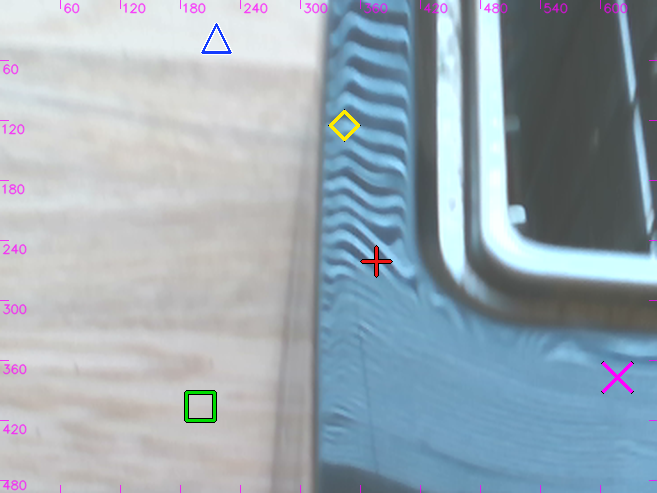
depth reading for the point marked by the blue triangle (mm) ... 344
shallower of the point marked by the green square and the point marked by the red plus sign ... point marked by the red plus sign
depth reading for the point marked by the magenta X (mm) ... 127
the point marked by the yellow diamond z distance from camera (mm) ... 146
